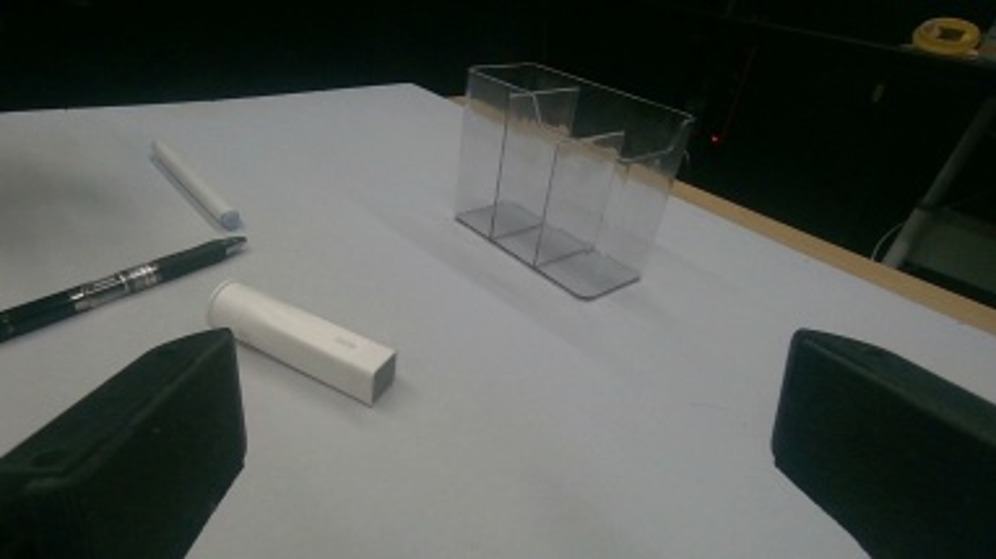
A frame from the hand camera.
1. Is the list [the white pen at [214, 204], the black pen at [27, 318]] already sorted by image x from largest to smallest, with x growing rightward?
[A] yes
[B] no
A
2. Hauling the white pen at [214, 204] over to the black pen at [27, 318], which side of the white pen at [214, 204] is the leading side, left or right?
[A] left
[B] right
A
3. If the photo is rotated 90 degrees clockwise, which ends up farther right: the white pen at [214, 204] or the black pen at [27, 318]?
[A] the white pen
[B] the black pen
A
